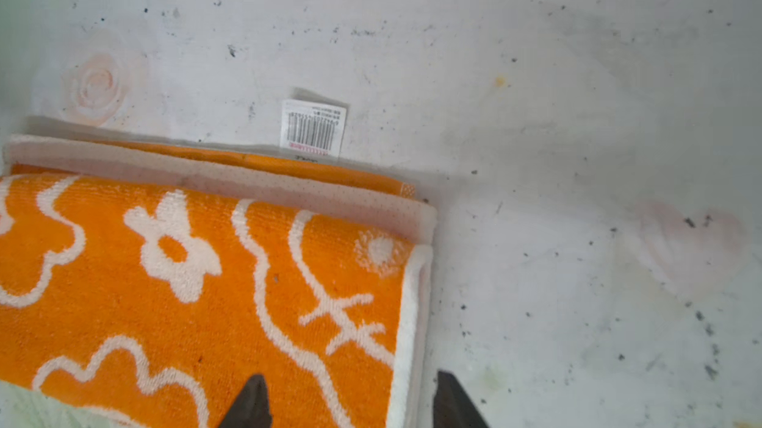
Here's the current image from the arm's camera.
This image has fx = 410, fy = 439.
Horizontally in the image, the patterned towel @ (160, 276) is, relative to the barcode tag @ (310, 121), to the left.
The barcode tag @ (310, 121) is the target; the vertical direction the patterned towel @ (160, 276) needs to travel in the image is up.
